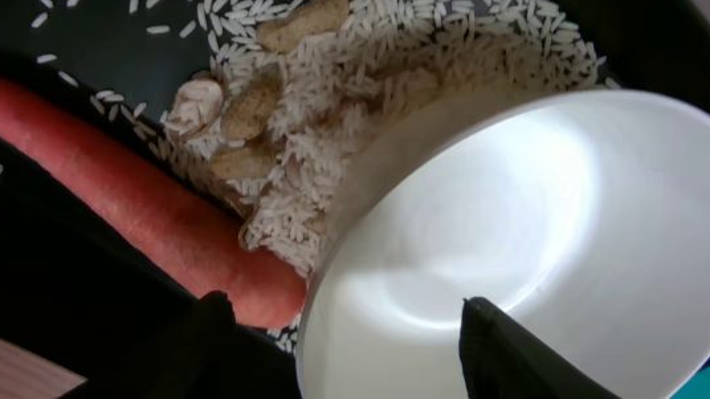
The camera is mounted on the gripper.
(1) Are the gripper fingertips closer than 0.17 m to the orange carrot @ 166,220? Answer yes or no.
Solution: yes
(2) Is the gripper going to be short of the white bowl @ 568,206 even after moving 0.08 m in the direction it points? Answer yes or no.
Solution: no
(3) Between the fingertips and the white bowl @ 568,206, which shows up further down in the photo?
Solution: the fingertips
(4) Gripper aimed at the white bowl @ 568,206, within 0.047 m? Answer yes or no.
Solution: no
